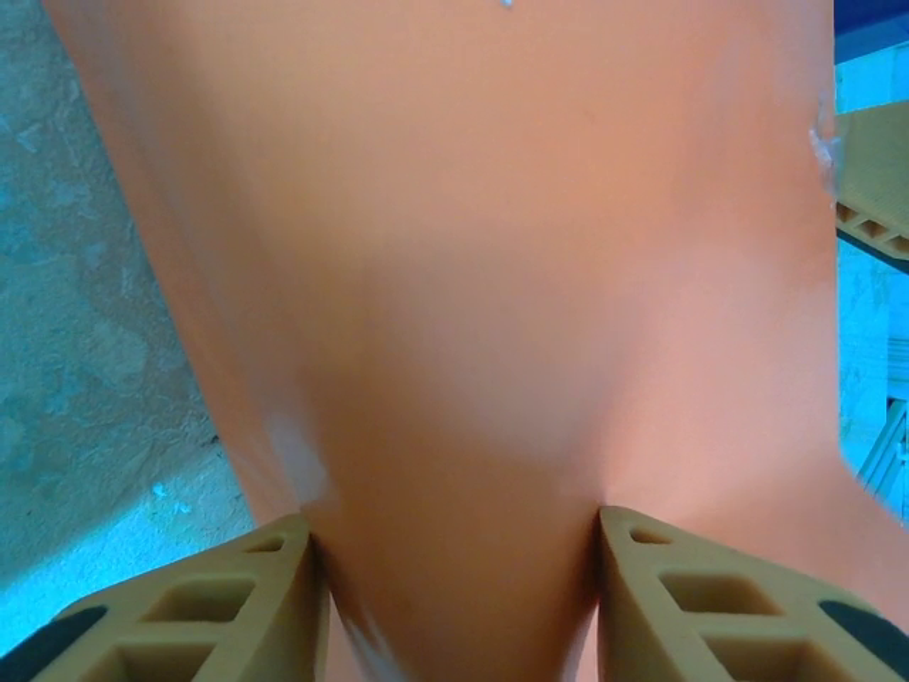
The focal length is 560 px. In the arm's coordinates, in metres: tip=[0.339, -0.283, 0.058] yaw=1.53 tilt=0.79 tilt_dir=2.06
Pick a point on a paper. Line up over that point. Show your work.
Paper: pixel (469, 286)
Where the gripper would land: (453, 539)
Offset right in the picture ~ -0.004 m
Offset up in the picture ~ 0.043 m
Picture right, in the arm's axes = (cos(yaw), sin(yaw)) = (cos(1.53), sin(1.53)) = (0.041, 0.999)
Picture up, in the arm's axes = (-sin(yaw), cos(yaw)) = (-0.999, 0.041)
Move = offset right * picture right + offset up * picture up = -0.004 * (0.041, 0.999) + 0.043 * (-0.999, 0.041) = (-0.043, -0.002) m
New position = tip + move = (0.339, -0.283) + (-0.043, -0.002) = (0.296, -0.285) m
Length of the move = sqrt((-0.043)**2 + (-0.002)**2) = 0.043 m
Lined up already (within 0.02 m)? 0.043 >= 0.02, so no
